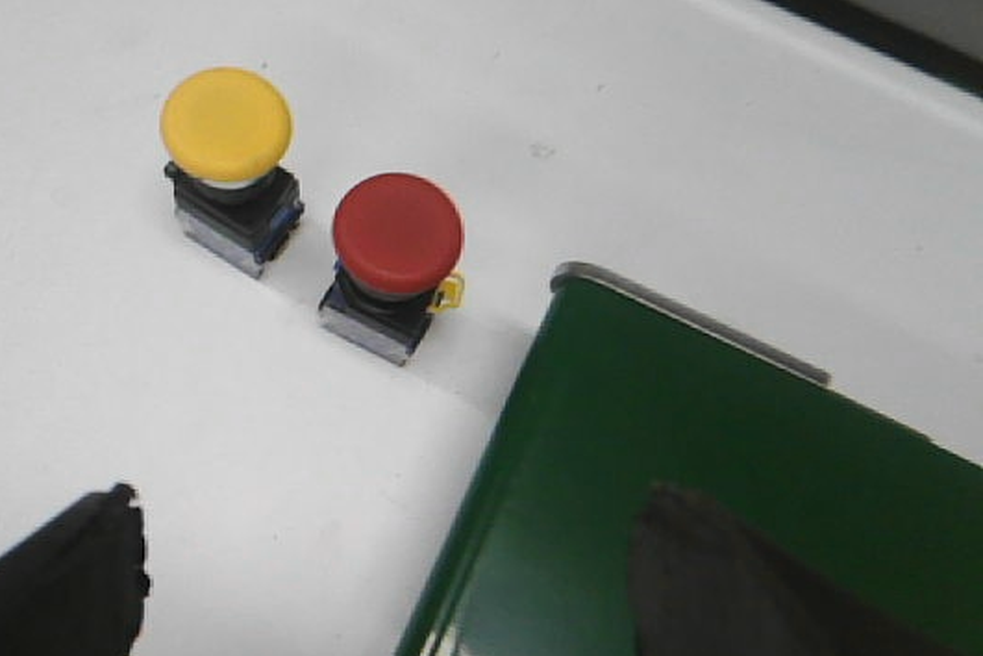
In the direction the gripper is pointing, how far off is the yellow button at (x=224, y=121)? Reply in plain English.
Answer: The along-axis distance from the fingertips to the yellow button at (x=224, y=121) works out to 18.0 cm.
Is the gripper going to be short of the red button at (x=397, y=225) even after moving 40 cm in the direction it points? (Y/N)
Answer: N
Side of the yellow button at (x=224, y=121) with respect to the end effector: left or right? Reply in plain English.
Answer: To line up with the yellow button at (x=224, y=121), the gripper must shift left.
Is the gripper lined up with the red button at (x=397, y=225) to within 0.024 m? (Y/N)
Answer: Y
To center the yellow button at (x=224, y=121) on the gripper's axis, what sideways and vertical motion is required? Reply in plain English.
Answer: To line the gripper up with the yellow button at (x=224, y=121) in its own frame, it should move 4.7 cm to the left and 3.9 cm up.
